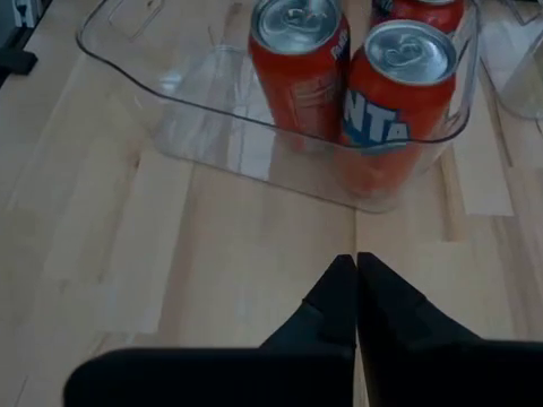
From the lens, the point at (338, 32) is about 9 inches away.
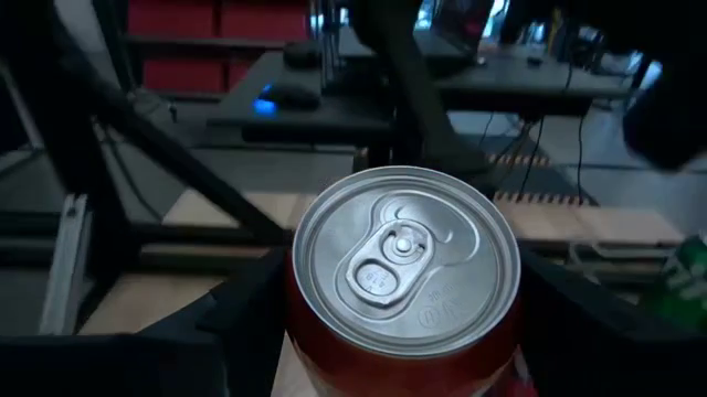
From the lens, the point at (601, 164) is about 111 inches away.
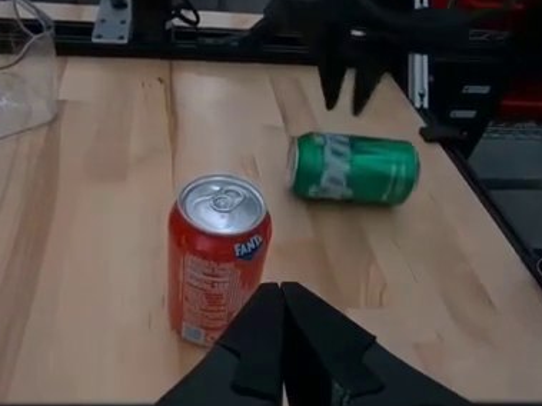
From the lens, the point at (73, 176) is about 18 inches away.
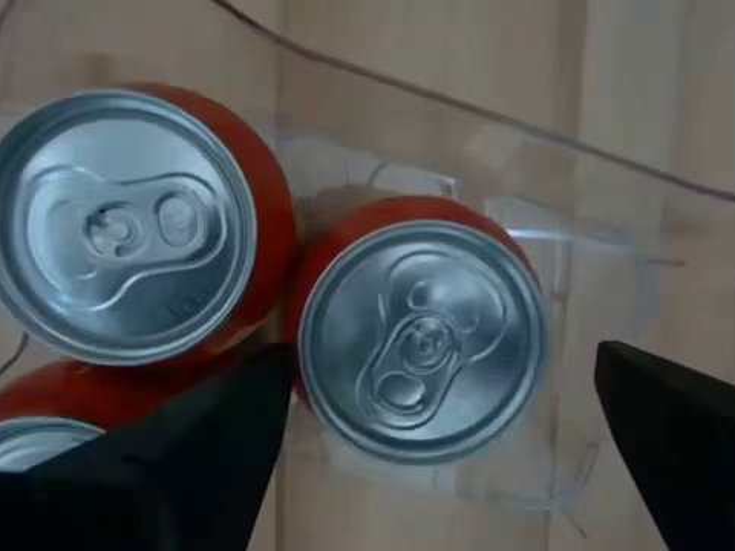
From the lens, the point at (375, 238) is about 4 inches away.
